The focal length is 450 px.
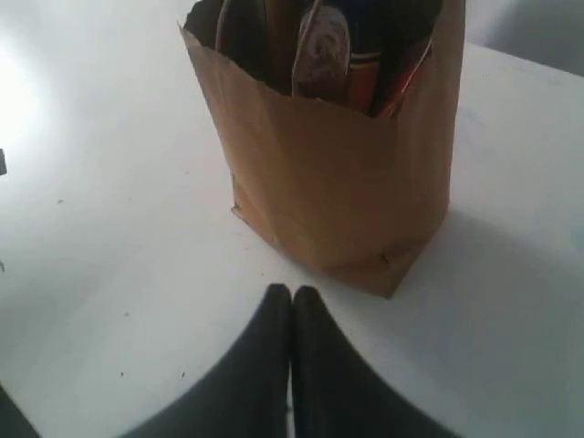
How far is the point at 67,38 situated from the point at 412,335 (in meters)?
0.740

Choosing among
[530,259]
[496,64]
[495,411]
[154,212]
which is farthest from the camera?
[496,64]

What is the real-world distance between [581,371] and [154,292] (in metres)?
0.394

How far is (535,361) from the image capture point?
0.387m

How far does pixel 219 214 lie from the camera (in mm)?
519

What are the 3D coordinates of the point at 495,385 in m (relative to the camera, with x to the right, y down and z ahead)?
(0.169, 0.154, 0.377)

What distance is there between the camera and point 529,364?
1.265 ft

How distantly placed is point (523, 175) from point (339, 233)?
0.277 m

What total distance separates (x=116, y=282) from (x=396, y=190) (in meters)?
0.313

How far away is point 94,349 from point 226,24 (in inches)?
12.61

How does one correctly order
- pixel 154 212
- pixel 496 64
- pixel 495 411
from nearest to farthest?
pixel 495 411
pixel 154 212
pixel 496 64

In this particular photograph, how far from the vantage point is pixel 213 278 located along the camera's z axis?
0.465 metres

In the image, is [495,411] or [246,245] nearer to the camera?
[495,411]

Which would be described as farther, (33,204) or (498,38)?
(498,38)

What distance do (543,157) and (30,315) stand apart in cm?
58.6

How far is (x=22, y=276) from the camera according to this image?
49.0 cm

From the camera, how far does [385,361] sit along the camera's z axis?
39.8cm

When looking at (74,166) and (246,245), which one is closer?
(246,245)

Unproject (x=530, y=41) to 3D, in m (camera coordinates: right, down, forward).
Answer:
(0.377, -0.249, 0.714)

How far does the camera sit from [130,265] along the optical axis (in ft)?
1.591

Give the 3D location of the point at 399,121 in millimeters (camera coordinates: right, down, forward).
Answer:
(64, -46, 267)

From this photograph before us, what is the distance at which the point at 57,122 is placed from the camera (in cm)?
64.7

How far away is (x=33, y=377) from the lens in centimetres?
41.9
